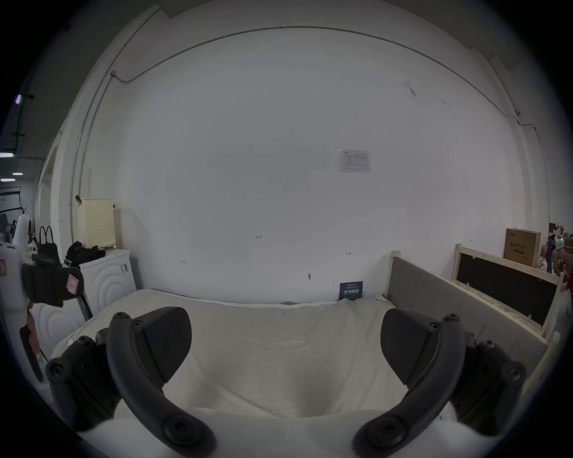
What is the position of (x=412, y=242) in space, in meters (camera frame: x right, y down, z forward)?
(0.966, 0.100, 1.071)

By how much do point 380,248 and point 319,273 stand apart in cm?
47.5

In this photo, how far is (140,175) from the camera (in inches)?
44.39

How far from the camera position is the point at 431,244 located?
106.2 cm

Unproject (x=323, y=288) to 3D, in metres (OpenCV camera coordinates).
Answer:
(0.262, 0.420, 1.132)

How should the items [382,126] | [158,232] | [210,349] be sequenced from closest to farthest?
[210,349] < [382,126] < [158,232]

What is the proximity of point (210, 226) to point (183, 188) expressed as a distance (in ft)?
1.263

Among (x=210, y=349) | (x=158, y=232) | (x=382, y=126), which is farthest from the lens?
(x=158, y=232)

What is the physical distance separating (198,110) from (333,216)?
1375 millimetres

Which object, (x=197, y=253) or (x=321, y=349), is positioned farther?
(x=197, y=253)

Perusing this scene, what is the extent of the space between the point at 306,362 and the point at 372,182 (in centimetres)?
113.0

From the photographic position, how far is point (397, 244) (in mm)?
1078

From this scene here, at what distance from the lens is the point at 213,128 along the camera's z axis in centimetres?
106.0

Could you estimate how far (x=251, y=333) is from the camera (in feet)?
2.466

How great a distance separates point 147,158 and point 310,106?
1.464 meters

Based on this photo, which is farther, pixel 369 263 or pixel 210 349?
pixel 369 263

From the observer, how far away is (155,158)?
110.5cm

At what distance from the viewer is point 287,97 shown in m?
1.010

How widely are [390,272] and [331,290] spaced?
44.5cm

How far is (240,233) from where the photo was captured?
1.125 m

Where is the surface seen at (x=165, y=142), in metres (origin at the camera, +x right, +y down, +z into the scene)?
(-1.035, -0.740, 1.088)

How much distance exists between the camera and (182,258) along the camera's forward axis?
3.835 feet

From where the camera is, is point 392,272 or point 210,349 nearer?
point 210,349
